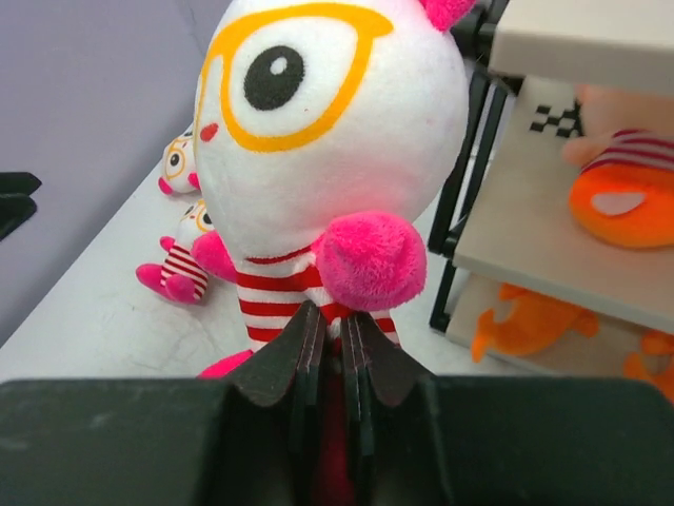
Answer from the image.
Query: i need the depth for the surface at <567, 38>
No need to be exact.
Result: Roughly 16 cm.
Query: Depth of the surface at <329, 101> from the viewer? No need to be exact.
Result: Roughly 11 cm.
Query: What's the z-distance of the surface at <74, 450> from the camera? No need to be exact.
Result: The camera is 3 cm from the surface at <74, 450>.
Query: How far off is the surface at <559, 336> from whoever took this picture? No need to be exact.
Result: It's about 49 cm away.
